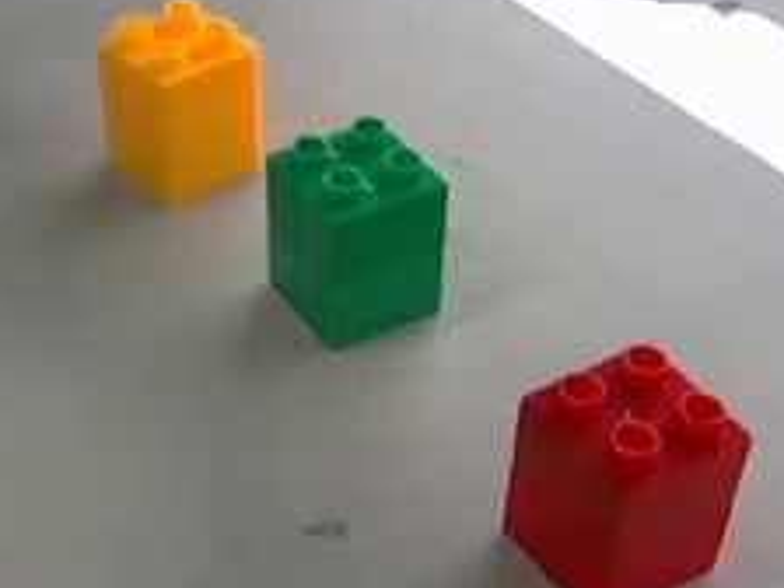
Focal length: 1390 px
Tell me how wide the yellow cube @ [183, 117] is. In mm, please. 40 mm.
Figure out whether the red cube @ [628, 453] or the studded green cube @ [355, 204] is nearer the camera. The red cube.
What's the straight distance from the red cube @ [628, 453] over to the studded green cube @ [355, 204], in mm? 93 mm.
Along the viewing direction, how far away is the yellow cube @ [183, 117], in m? 0.347 m.
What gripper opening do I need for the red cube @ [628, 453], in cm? 4.6 cm.
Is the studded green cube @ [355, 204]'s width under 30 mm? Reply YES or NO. NO.
